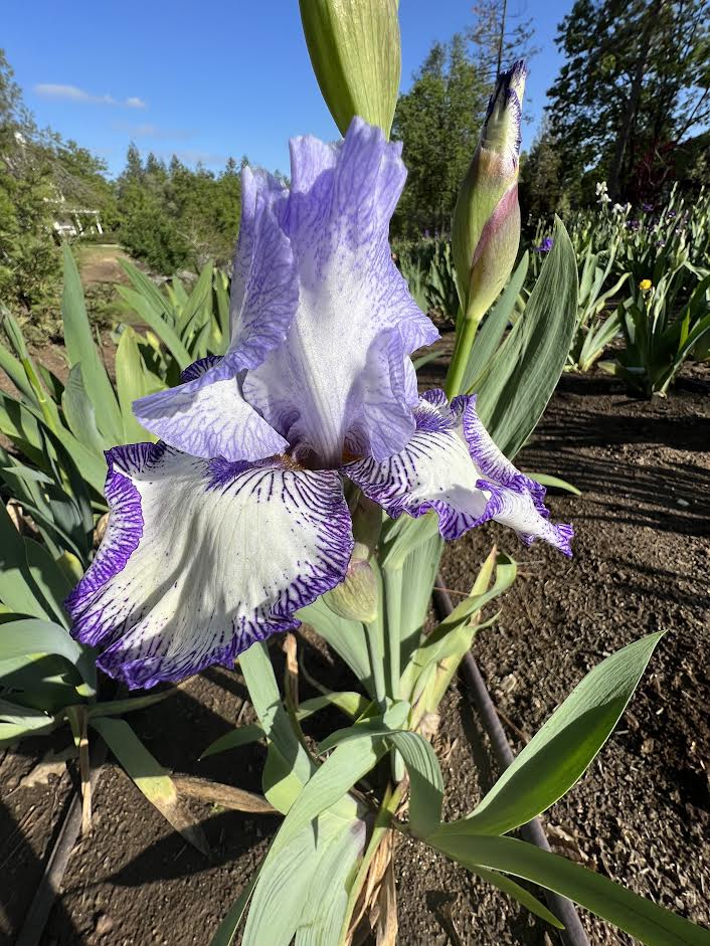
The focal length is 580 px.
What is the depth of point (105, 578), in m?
0.141
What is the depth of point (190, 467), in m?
0.158
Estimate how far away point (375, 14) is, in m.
0.147
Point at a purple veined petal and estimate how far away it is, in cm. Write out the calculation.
Position in the image: (343, 306)
Endpoints: (334, 465), (355, 119)
Apparent size = sqrt((355 - 334)^2 + (465 - 119)^2) = 347 px
Actual size: about 9.3 cm
Depth = focal length * actual size / apparent size = 580 * 9.3 / 347 = 15.5 cm
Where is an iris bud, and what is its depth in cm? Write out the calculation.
Position in the image: (490, 201)
Endpoints: (474, 322), (516, 62)
Apparent size = sqrt((516 - 474)^2 + (322 - 62)^2) = 263 px
Actual size: about 7.7 cm
Depth = focal length * actual size / apparent size = 580 * 7.7 / 263 = 17.0 cm
